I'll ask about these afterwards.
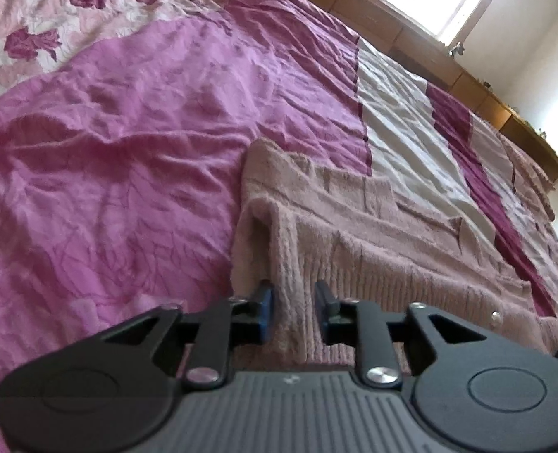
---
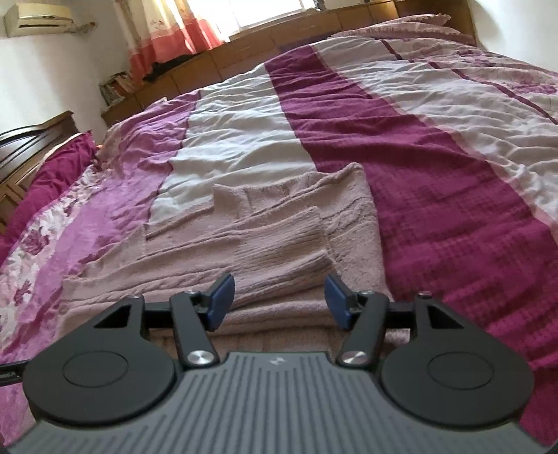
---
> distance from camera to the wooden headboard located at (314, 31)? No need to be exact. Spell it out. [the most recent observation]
one thousand eight hundred forty-four millimetres
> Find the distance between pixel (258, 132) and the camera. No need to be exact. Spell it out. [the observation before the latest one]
three hundred twenty-five millimetres
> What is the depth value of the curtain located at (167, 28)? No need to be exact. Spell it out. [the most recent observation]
one thousand seven hundred ninety-nine millimetres
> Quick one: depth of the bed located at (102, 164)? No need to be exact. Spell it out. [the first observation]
two hundred seven millimetres
